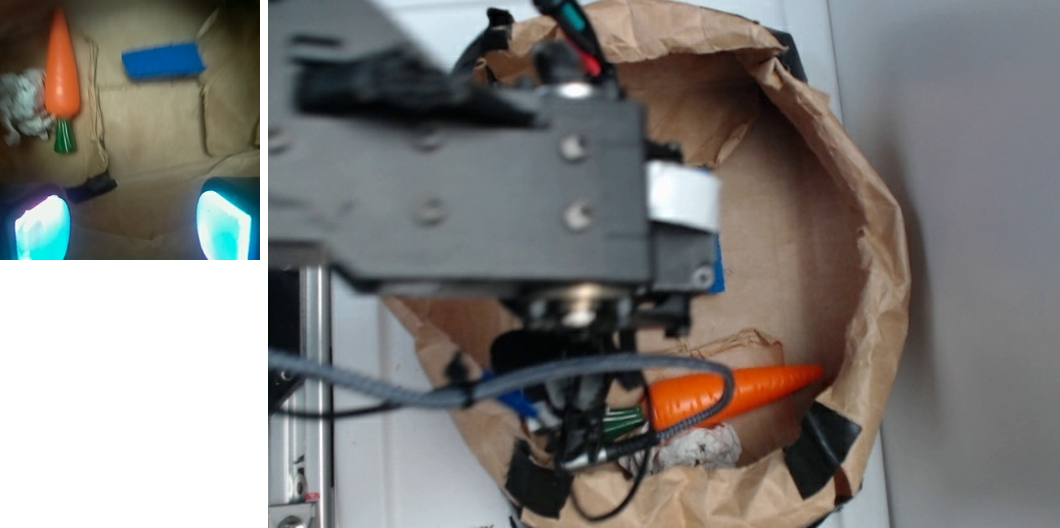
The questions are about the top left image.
> Before I go further, how long is the blue sponge at x=162, y=61?
[1] 42 mm
[2] 68 mm
[3] 185 mm
[4] 112 mm
[2]
> I'm wondering whether the blue sponge at x=162, y=61 is less wide than 10 mm.
[1] No
[2] Yes
[1]
> Where along the depth axis is the blue sponge at x=162, y=61, counting from the camera?
[1] 295 mm
[2] 156 mm
[2]
